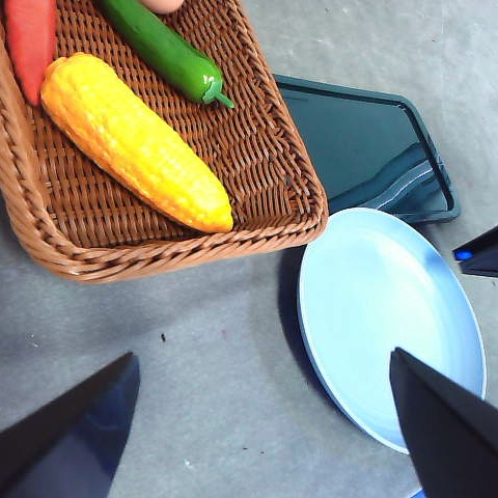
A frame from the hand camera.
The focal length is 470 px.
Prompt: Please identify whether the corn or the green pepper is farther from the gripper's fingertips.
Response: The green pepper

Prompt: How should the gripper move sideways to get away from the basket at column 82, row 225: to the left or to the right?
Response: Right

Prompt: Which vertical direction in the frame gets the green pepper over to the basket at column 82, row 225?
Response: Down

